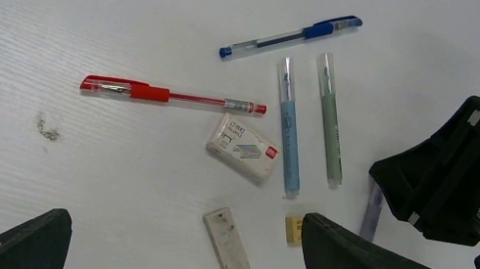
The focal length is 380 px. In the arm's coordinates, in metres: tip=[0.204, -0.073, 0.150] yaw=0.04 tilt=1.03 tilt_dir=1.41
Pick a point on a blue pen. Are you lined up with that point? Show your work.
Blue pen: at (335, 24)
Where the gripper would land if it went straight down: (129, 218)
Gap right in the image ≈ 0.180 m
Gap up in the image ≈ 0.176 m
Image right, in the arm's axes = (cos(yaw), sin(yaw)) = (cos(0.04), sin(0.04)) = (0.999, 0.040)
Image up, in the arm's axes = (-sin(yaw), cos(yaw)) = (-0.040, 0.999)
Move = gap right * image right + gap up * image up = 0.180 * (0.999, 0.040) + 0.176 * (-0.040, 0.999) = (0.173, 0.183) m
Goal = tip + move = (0.204, -0.073) + (0.173, 0.183) = (0.377, 0.110) m
Distance to move = sqrt(0.173^2 + 0.183^2) = 0.252 m
Lined up (within 0.02 m)? 0.252 >= 0.02, so no
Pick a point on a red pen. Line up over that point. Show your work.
Red pen: at (118, 86)
Where the gripper would land if it went straight down: (129, 218)
Gap right in the image ≈ -0.012 m
Gap up in the image ≈ 0.098 m
Image right, in the arm's axes = (cos(yaw), sin(yaw)) = (cos(0.04), sin(0.04)) = (0.999, 0.040)
Image up, in the arm's axes = (-sin(yaw), cos(yaw)) = (-0.040, 0.999)
Move = gap right * image right + gap up * image up = -0.012 * (0.999, 0.040) + 0.098 * (-0.040, 0.999) = (-0.016, 0.097) m
Goal = tip + move = (0.204, -0.073) + (-0.016, 0.097) = (0.188, 0.024) m
Distance to move = sqrt((-0.016)^2 + 0.097^2) = 0.098 m
Lined up before moving (within 0.02 m)? 0.098 >= 0.02, so no
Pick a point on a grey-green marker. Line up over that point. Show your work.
Grey-green marker: at (324, 61)
Where the gripper would land if it went straight down: (129, 218)
Gap right in the image ≈ 0.172 m
Gap up in the image ≈ 0.142 m
Image right, in the arm's axes = (cos(yaw), sin(yaw)) = (cos(0.04), sin(0.04)) = (0.999, 0.040)
Image up, in the arm's axes = (-sin(yaw), cos(yaw)) = (-0.040, 0.999)
Move = gap right * image right + gap up * image up = 0.172 * (0.999, 0.040) + 0.142 * (-0.040, 0.999) = (0.166, 0.149) m
Goal = tip + move = (0.204, -0.073) + (0.166, 0.149) = (0.370, 0.076) m
Distance to move = sqrt(0.166^2 + 0.149^2) = 0.223 m
Lined up before moving (within 0.02 m)? 0.223 >= 0.02, so no
